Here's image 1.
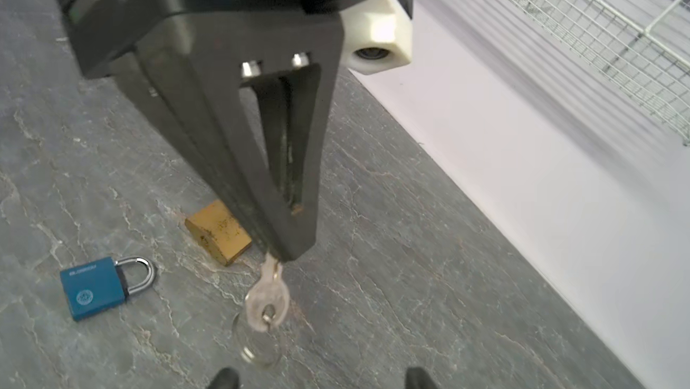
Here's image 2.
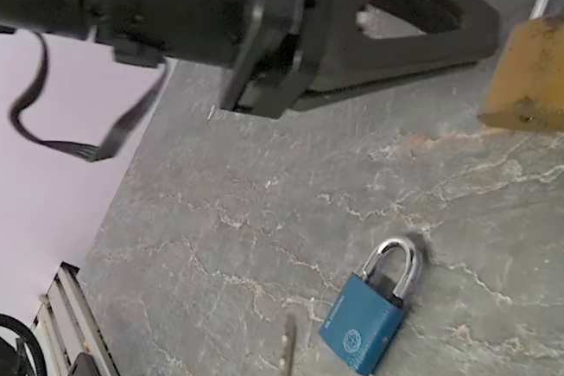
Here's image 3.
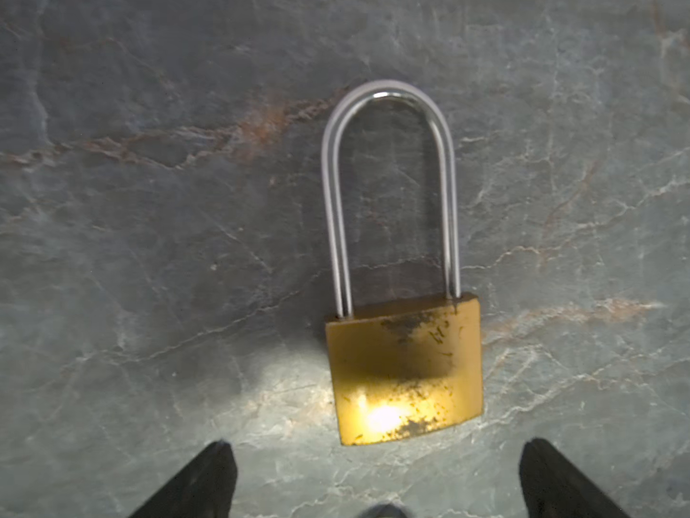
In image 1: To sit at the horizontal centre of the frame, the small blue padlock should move right.
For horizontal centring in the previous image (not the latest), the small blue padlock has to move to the left.
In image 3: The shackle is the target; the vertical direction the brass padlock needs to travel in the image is up.
